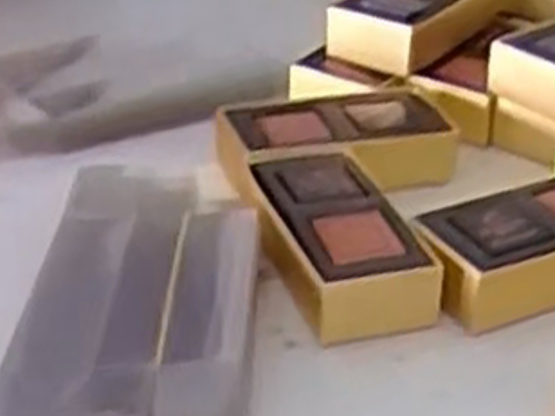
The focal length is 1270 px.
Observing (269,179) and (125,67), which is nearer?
(269,179)

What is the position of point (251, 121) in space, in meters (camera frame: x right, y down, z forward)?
(-0.013, -0.044, 0.645)

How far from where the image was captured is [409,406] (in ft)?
1.650

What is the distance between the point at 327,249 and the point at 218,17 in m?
0.438

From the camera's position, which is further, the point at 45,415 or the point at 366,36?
the point at 366,36

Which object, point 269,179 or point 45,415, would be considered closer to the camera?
point 45,415

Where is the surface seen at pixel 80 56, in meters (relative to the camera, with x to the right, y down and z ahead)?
(-0.111, -0.085, 0.714)

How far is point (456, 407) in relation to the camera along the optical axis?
0.503m

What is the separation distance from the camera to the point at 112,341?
1.594 feet

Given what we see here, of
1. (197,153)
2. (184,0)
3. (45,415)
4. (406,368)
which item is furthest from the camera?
(184,0)

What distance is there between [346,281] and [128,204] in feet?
0.371

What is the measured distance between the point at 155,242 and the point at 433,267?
0.389 ft

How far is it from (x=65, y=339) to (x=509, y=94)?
0.968 feet

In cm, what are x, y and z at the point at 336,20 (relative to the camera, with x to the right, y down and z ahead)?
(3.2, -10.2, 68.4)

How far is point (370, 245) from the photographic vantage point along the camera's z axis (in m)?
0.549

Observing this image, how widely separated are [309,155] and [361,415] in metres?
0.162

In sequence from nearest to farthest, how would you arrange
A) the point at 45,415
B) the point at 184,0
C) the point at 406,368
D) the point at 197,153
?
1. the point at 45,415
2. the point at 406,368
3. the point at 197,153
4. the point at 184,0

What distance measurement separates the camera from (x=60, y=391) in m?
0.469

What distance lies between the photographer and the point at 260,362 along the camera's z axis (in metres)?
0.500

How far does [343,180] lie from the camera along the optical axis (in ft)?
1.909

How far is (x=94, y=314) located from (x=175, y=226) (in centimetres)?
6.6

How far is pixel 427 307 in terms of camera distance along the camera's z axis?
539 millimetres

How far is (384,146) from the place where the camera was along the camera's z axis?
63.5 centimetres
